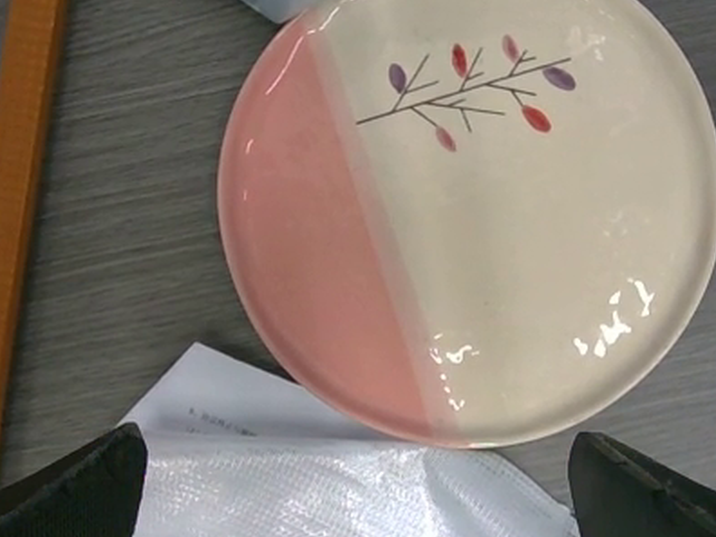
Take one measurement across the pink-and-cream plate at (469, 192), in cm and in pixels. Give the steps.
Physical size ≈ 21.4 cm
Opposite edges: (264, 342), (680, 51)
Apparent size = √((680 − 264)² + (342 − 51)²) = 508 px
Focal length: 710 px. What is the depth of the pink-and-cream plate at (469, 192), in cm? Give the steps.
Depth = focal length × physical size ÷ apparent size = 710 × 21.4 ÷ 508 = 29.9 cm
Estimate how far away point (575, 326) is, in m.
0.30
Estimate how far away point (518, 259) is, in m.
0.30
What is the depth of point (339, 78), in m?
0.30
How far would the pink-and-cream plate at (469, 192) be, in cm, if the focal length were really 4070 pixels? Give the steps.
Depth = focal length × physical size ÷ apparent size = 4070 × 21.4 ÷ 508 = 171.5 cm
